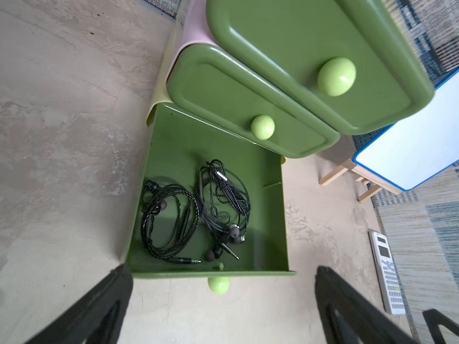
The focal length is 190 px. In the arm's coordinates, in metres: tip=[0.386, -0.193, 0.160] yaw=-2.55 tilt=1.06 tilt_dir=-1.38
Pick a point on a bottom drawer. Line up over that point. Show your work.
Bottom drawer: pixel (184, 142)
Where the gripper would land: (147, 273)
Offset right in the image ≈ 0.020 m
Offset up in the image ≈ 0.150 m
Image right, in the arm's axes = (cos(yaw), sin(yaw)) = (cos(-2.55), sin(-2.55)) = (-0.830, -0.558)
Image up, in the arm's axes = (-sin(yaw), cos(yaw)) = (0.558, -0.830)
Move = offset right × image right + offset up × image up = 0.020 × (-0.830, -0.558) + 0.150 × (0.558, -0.830) = (0.067, -0.136) m
Goal = tip + move = (0.386, -0.193) + (0.067, -0.136) = (0.453, -0.329) m
Distance to move = √(0.067² + (-0.136)²) = 0.152 m
Already lined up (within 0.02 m)? 0.152 ≥ 0.02, so no
